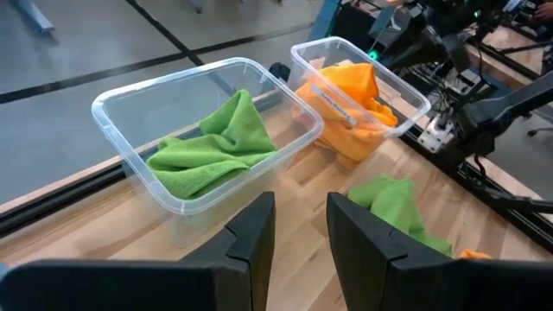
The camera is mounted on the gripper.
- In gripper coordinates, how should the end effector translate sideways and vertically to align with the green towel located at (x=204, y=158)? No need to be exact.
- left by 10 cm, then down by 6 cm
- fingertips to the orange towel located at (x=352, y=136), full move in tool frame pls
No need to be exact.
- right by 12 cm, then down by 8 cm, then forward by 40 cm
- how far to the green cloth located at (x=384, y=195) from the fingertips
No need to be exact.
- 37 cm
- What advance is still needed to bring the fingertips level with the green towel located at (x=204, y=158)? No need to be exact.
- 23 cm
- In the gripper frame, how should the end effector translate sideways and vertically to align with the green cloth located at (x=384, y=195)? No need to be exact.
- right by 16 cm, then down by 15 cm
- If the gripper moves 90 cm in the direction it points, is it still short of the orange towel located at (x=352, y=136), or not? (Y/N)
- N
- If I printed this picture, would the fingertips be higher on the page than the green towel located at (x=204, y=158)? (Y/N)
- N
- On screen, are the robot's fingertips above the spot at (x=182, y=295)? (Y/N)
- Y
